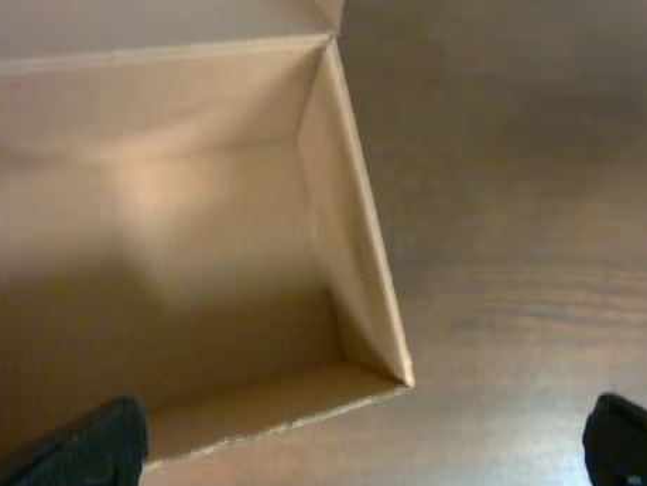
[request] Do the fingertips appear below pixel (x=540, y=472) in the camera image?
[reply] no
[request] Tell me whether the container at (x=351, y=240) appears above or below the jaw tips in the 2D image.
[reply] above
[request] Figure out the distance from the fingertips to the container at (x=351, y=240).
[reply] 11.2 cm
